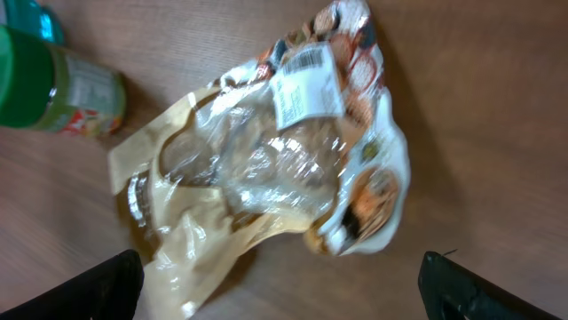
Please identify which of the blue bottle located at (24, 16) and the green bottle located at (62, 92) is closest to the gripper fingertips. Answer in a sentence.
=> Of the blue bottle located at (24, 16) and the green bottle located at (62, 92), the one with less distance to the fingertips is the green bottle.
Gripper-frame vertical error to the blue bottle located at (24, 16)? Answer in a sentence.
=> The gripper's vertical error to the blue bottle located at (24, 16), expressed in its own frame, is 0.082 m up.
